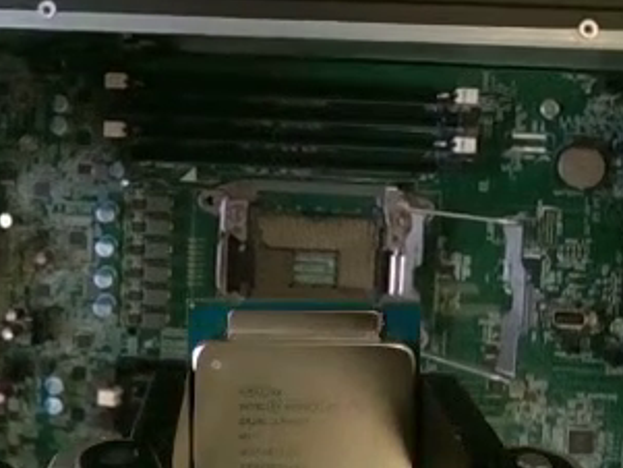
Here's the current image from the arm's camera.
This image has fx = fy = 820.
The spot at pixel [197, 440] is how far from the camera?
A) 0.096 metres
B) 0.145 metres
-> B
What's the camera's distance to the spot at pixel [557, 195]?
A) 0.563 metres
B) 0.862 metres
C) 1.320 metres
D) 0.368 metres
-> D
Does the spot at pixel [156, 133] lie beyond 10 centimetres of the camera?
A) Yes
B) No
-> A
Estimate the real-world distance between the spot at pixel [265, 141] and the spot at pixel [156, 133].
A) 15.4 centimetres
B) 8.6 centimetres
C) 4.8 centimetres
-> C
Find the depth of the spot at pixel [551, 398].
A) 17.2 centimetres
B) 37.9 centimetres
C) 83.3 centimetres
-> B
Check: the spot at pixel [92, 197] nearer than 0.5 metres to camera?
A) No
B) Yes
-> B
